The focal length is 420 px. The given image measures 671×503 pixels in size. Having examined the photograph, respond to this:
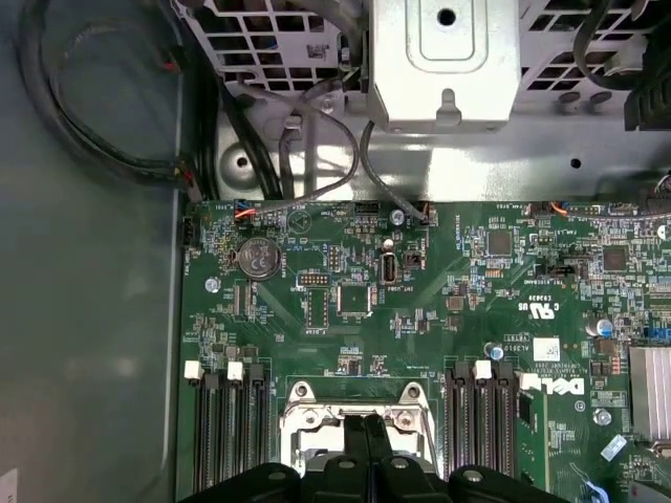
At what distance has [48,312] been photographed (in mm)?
122

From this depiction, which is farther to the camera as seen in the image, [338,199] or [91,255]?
[338,199]

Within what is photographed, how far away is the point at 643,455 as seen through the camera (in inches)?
7.87

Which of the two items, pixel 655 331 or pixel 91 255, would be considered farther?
pixel 655 331

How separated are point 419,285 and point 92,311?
0.471 feet

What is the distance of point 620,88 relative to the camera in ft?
0.605

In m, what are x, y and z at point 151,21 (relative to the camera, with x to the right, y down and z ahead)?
(-0.080, -0.102, 0.177)

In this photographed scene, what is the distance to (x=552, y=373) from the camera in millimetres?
204

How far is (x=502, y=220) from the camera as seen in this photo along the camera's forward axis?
0.212m

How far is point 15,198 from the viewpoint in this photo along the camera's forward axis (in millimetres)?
109

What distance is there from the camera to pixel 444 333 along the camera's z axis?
0.208 metres

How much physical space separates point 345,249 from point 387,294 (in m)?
0.031

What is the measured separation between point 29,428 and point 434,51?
0.166m

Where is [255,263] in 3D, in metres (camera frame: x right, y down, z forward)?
(-0.040, 0.003, 0.207)

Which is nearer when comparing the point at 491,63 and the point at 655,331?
the point at 491,63

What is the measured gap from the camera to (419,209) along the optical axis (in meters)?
0.212

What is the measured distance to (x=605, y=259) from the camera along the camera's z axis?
0.208 meters

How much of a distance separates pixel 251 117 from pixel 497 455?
8.69 inches

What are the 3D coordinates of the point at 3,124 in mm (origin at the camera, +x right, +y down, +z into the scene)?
(-86, -34, 106)

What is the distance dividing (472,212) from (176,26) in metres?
0.171

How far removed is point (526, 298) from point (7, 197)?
8.31 inches
